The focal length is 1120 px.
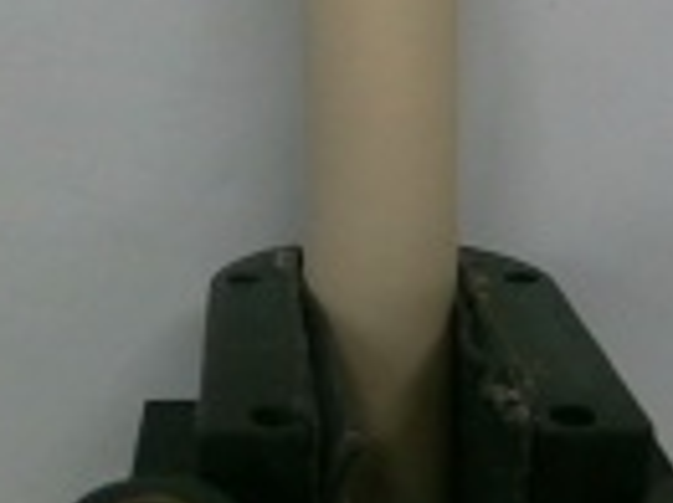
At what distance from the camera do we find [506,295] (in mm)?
92

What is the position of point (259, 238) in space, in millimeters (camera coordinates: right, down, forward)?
(-8, -1, 109)

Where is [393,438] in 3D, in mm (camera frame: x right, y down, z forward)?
(5, 16, 93)

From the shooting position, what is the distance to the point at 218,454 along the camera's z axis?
2.95 inches

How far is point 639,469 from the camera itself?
0.076 metres

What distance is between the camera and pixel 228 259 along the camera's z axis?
0.368 ft

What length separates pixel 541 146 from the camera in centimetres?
11.6

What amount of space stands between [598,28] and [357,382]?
48 mm

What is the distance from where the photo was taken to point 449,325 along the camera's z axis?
94 mm

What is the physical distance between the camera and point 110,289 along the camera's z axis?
0.365 ft

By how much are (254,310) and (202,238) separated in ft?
0.082

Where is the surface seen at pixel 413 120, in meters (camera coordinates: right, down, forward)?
(0.006, -0.010, 0.089)

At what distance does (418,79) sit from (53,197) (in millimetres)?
42

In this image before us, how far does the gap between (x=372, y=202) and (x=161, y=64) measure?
0.111ft

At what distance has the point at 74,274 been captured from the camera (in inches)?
4.37

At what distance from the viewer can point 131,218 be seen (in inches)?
4.39
